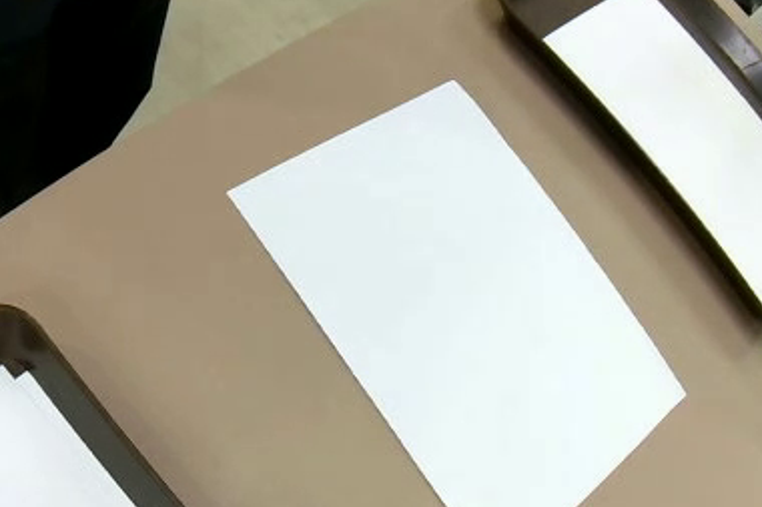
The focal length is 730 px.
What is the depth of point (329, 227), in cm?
46.1
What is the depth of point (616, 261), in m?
0.515
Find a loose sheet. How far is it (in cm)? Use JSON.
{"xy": [454, 315], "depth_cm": 46.4}
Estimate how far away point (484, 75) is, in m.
0.536
